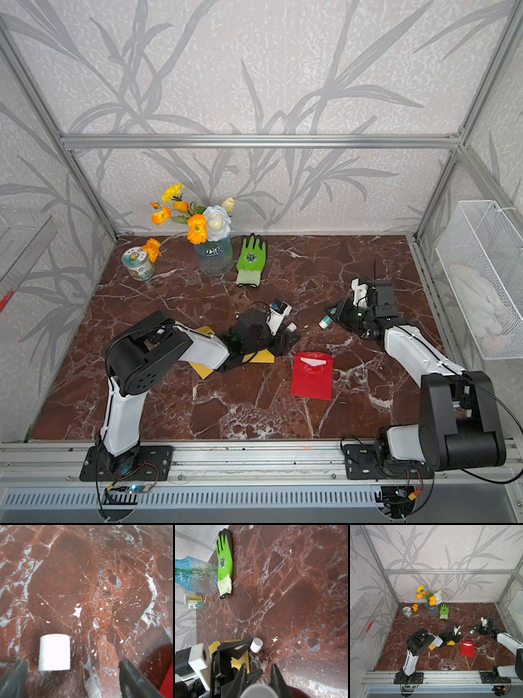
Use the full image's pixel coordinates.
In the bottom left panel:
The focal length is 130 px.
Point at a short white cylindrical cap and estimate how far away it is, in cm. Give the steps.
Location: (54, 653)
Edge pixels: (39, 652), (70, 652)
Size in pixels = 70 - 39 = 31 px
True size ≈ 2.3 cm
Distance from the camera = focal length · true size / size in pixels = 130 · 2.3 / 31 = 9.6 cm
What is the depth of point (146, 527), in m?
0.296
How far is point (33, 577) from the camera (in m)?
0.143
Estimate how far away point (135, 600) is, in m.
0.172
